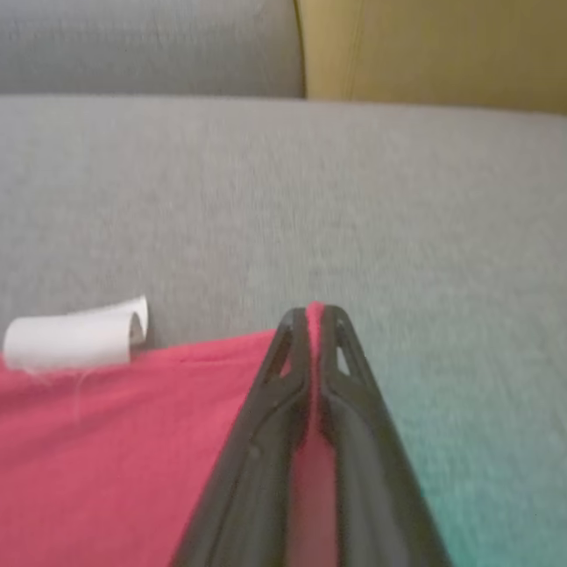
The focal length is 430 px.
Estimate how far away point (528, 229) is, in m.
0.191
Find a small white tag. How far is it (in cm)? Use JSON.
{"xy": [75, 336], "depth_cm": 12.4}
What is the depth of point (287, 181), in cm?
19.2
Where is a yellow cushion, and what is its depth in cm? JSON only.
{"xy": [493, 15], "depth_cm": 29.2}
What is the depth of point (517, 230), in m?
0.190
